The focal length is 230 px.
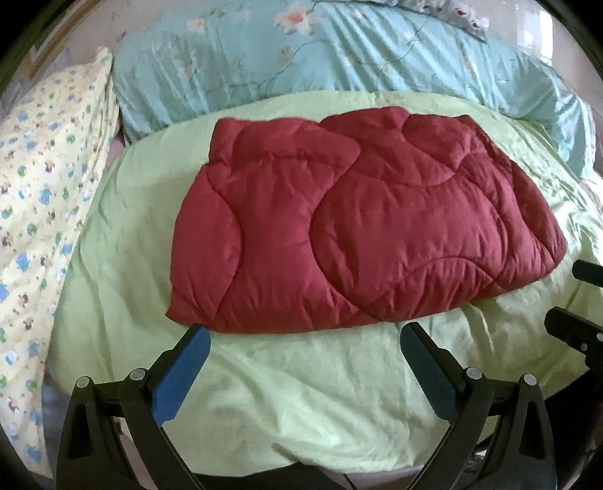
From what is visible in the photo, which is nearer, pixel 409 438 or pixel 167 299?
pixel 409 438

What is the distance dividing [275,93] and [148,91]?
402 mm

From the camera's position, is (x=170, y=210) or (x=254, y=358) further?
(x=170, y=210)

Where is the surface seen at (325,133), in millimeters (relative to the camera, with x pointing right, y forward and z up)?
(31, 275, 152)

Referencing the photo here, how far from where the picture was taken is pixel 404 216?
19.6cm

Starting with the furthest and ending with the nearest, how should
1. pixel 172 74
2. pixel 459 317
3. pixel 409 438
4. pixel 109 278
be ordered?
pixel 172 74 → pixel 109 278 → pixel 459 317 → pixel 409 438

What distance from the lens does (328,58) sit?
0.43 m

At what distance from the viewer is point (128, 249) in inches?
12.73

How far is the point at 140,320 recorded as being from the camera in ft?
0.83

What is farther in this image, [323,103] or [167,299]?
[323,103]

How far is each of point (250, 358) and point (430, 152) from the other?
12.82 inches

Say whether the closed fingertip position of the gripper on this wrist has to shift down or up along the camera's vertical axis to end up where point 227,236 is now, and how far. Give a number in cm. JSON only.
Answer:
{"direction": "up", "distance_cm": 4.9}

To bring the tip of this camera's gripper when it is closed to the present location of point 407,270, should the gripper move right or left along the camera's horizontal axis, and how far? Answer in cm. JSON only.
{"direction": "right", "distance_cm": 9.1}

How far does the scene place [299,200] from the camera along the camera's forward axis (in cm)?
21.6

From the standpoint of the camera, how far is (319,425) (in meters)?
0.19

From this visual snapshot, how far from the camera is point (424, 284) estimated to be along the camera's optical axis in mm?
187

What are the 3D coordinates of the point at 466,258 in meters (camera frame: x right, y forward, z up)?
(0.152, 0.179, -0.007)

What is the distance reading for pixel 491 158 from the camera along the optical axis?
0.789ft

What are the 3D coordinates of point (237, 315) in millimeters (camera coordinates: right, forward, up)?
(-58, 201, -58)

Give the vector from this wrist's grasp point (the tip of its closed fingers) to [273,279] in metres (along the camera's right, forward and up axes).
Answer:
(-0.023, 0.062, 0.011)

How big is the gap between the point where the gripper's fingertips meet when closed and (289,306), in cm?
6.5

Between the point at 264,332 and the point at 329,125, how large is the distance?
277mm

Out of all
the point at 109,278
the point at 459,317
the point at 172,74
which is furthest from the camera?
the point at 172,74

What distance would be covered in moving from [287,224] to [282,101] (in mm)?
486

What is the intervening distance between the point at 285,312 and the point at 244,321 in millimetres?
41

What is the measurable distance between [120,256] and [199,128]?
1.248 ft

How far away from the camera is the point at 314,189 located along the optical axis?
221 mm
